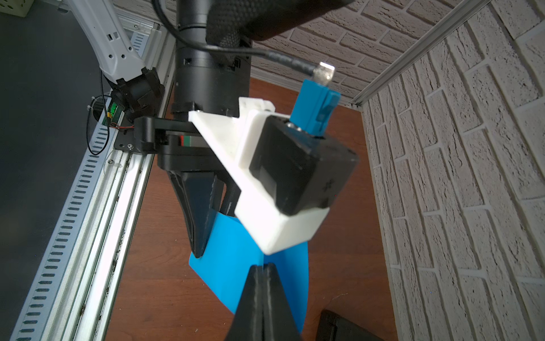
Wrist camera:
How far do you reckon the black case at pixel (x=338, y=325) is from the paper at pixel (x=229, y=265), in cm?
44.2 centimeters
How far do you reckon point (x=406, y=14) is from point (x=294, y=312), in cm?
76.1 centimeters
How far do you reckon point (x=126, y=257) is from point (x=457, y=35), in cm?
98.2 centimeters
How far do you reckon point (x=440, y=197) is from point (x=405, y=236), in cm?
14.4 centimeters
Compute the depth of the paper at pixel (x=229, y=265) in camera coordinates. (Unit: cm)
13.8 centimeters
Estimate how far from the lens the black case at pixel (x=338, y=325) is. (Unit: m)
0.432 meters
